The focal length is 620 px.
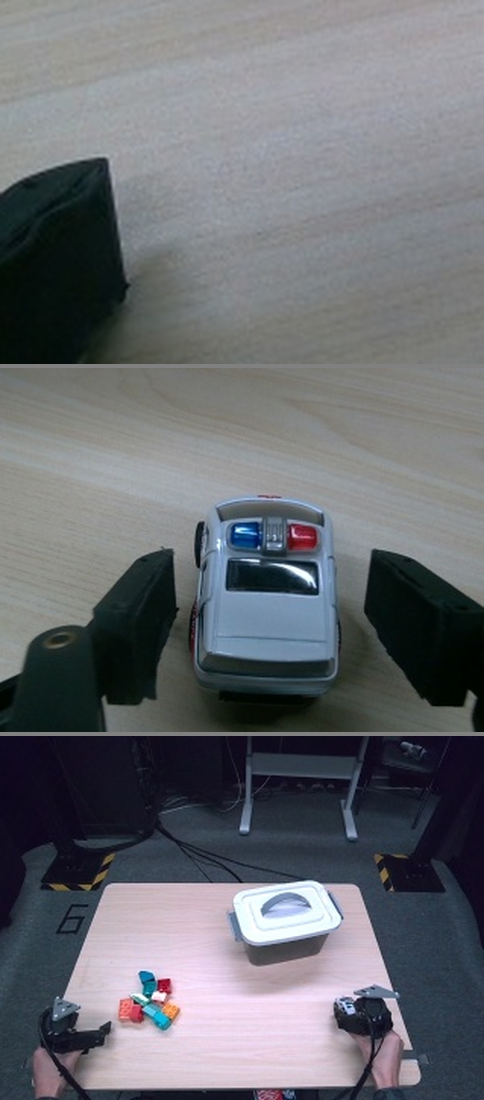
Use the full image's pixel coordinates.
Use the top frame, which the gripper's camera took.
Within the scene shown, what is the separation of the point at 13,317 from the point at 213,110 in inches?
2.16

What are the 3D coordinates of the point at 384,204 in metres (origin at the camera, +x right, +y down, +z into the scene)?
(0.024, 0.004, 0.101)

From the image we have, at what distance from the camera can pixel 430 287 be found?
94mm

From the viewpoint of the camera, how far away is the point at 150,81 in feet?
0.39

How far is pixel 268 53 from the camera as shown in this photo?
0.12 meters

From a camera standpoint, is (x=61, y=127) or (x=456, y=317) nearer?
(x=456, y=317)

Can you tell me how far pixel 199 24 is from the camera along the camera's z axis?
4.85 inches

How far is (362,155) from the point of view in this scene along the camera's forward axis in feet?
0.35

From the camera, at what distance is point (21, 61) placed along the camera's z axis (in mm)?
127

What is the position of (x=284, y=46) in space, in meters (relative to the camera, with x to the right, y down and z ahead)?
(0.009, -0.026, 0.118)

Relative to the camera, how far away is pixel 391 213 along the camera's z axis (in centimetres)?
10.1

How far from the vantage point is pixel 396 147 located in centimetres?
10.5

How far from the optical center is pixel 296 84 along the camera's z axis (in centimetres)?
11.4

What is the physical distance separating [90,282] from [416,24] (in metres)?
0.07

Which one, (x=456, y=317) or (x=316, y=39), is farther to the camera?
(x=316, y=39)

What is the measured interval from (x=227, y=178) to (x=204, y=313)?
0.075ft

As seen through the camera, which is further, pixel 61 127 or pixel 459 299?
pixel 61 127

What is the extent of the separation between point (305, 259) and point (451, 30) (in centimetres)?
5.2

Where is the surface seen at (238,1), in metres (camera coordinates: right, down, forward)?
(0.000, -0.036, 0.124)

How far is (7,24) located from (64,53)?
15 millimetres
